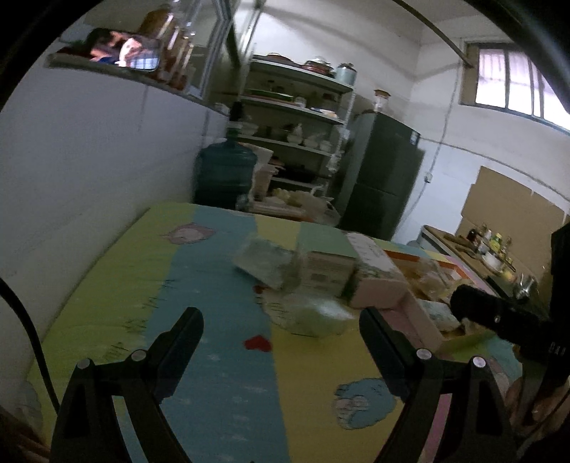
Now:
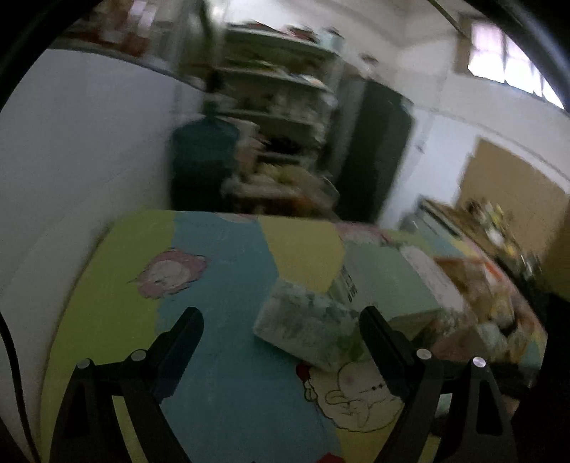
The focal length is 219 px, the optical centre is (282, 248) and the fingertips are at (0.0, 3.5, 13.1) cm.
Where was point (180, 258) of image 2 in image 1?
[197, 228]
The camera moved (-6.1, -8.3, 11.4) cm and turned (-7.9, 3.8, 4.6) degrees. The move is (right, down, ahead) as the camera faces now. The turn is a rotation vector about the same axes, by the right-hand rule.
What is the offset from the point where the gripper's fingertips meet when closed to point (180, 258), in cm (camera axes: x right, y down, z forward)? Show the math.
Match in image 1: (197, 228)
Lens distortion: small
Corrected for the turn = (197, 228) rotated by (7.9, -3.8, -4.6) degrees = (175, 204)
Shift in y = 204 − 258 = -54 px
Pixels from centre = 204 − 248 = -44 px
Depth = (focal length × move down − pixels from centre × move ahead) / shift = (219 × (-8.3) − (-44) × 11.4) / (-54) = (-1817.7 − (-501.6)) / (-54) = -1316.1 / (-54) = 24.4 cm
Right of the camera ≈ -12.4 cm
Down from the camera ≈ 1.2 cm
From the fingertips = (right, down, depth) − fingertips = (-12.4, 1.2, 24.4) − (0.0, 3.5, 13.1) = (-12.4, -2.3, 11.3) cm
If I closed now, would that point be between the fingertips? no
